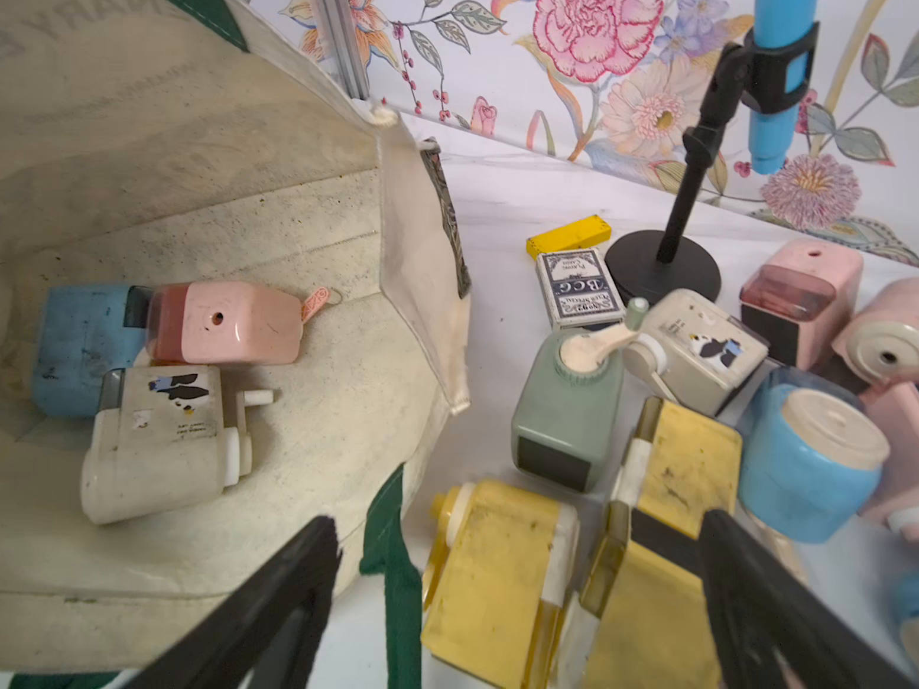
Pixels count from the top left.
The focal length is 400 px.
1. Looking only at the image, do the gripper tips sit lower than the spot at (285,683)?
no
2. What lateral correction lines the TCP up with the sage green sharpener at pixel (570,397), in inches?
1.3 in to the right
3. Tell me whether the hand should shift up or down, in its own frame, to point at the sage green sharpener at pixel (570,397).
down
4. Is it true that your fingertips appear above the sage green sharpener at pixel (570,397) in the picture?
no
